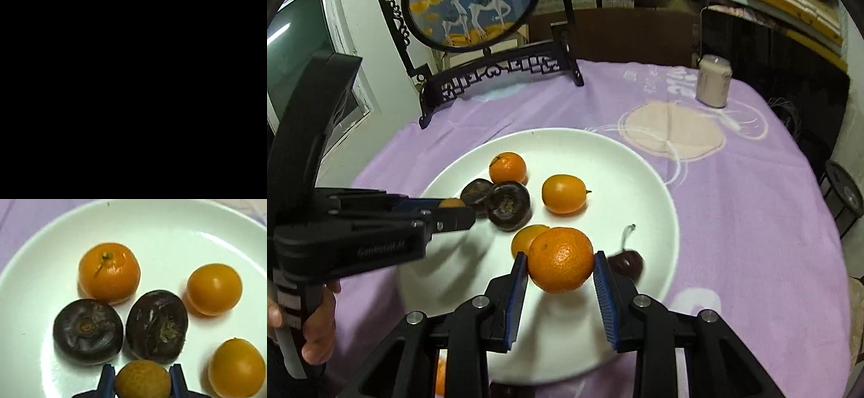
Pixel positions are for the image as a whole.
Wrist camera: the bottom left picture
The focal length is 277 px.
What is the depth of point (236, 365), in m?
0.147
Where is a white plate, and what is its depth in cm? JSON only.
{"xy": [33, 268], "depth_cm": 17.1}
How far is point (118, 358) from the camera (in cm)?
17.2
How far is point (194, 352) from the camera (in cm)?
18.3
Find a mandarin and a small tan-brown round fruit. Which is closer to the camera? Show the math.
Mandarin: at (109, 273), depth ≈ 16.4 cm
Small tan-brown round fruit: at (143, 387), depth ≈ 10.5 cm
Depths: 10.5 < 16.4
Closer to the camera: small tan-brown round fruit
